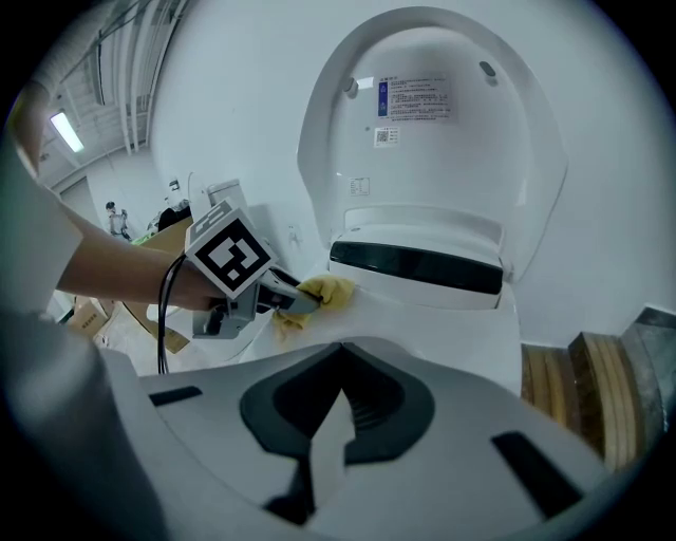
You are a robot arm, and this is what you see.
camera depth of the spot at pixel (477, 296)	183 mm
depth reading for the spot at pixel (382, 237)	286 mm
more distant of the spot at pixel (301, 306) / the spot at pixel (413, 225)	the spot at pixel (413, 225)
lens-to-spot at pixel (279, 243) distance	754 mm
